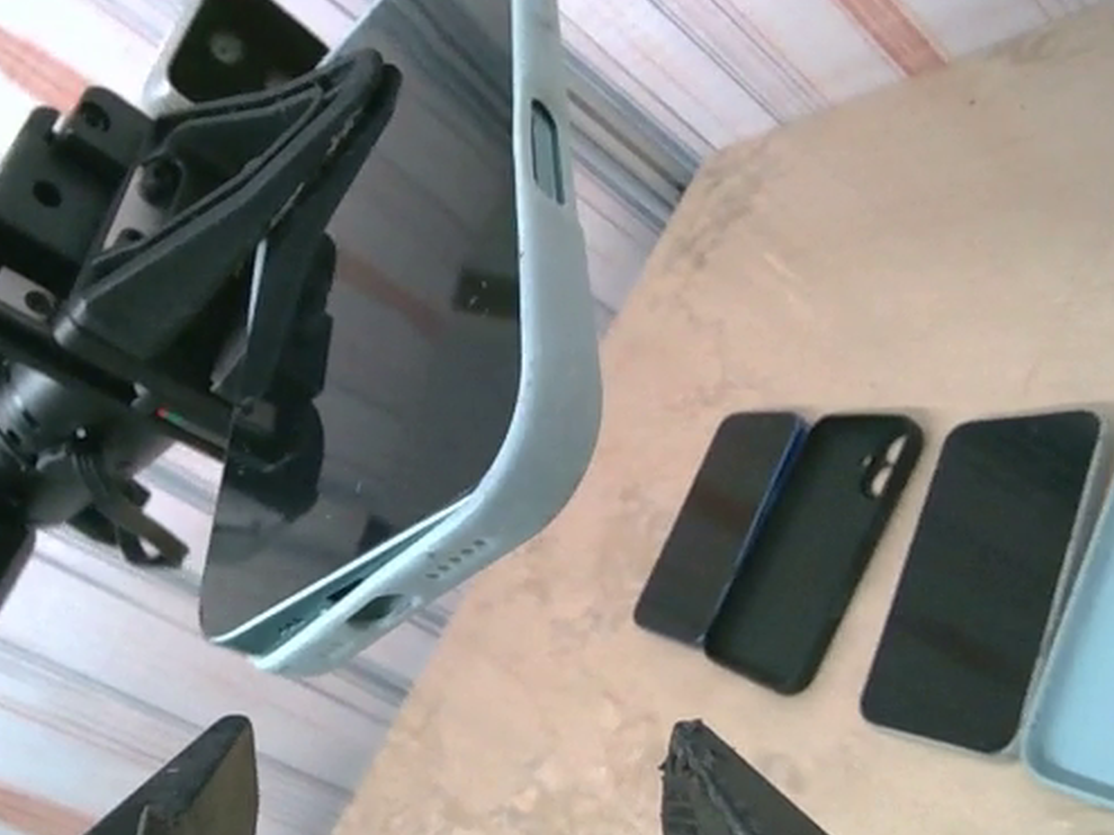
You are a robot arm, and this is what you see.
Operator: I'd like the distance from the camera to the dark blue phone. Not visible? Then just say "None".
Robot: 20.3 inches
Operator: Planning a pinch grasp on the black phone at (991, 572): how wide is it? Not visible? Then just say "None".
Robot: 2.6 inches
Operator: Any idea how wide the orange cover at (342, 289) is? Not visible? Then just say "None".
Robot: None
Operator: Is a black case visible? Return a boolean.
Robot: True
